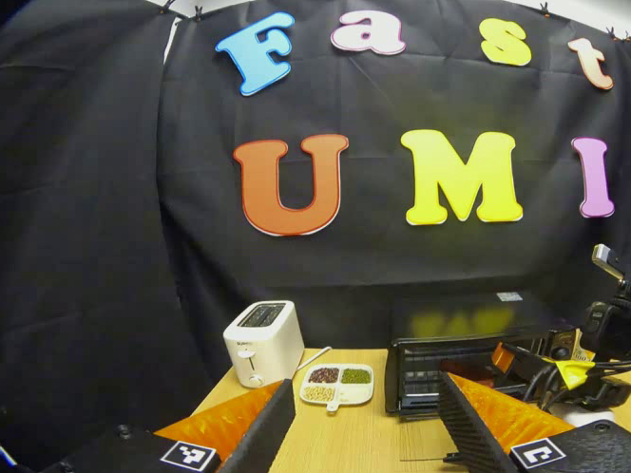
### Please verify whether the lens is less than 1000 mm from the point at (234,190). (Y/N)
Y

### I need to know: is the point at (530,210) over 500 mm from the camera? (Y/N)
Y

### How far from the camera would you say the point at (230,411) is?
104 mm

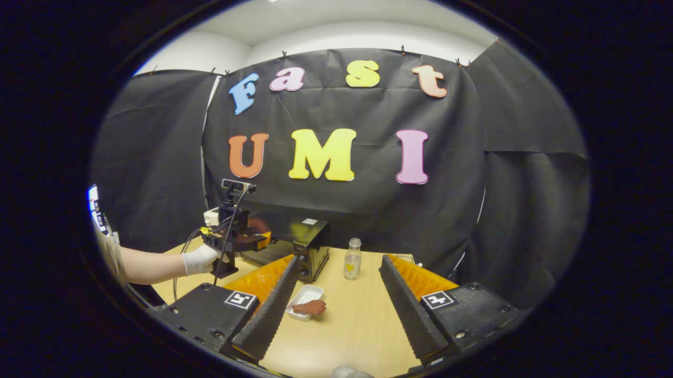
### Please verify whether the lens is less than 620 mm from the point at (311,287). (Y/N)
Y

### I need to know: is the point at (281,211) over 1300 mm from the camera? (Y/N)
N

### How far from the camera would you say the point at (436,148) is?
708 mm

